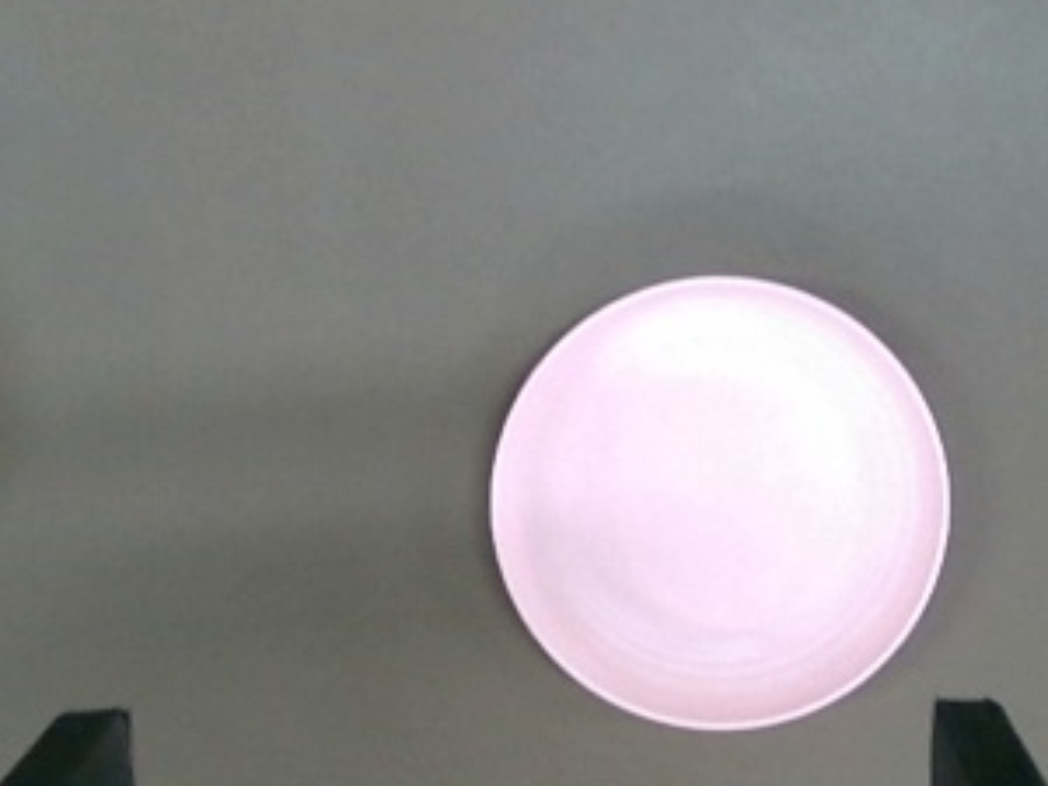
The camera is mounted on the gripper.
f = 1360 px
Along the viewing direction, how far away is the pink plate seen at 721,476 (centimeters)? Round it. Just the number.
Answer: 60
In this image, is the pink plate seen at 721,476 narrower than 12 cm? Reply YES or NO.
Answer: NO
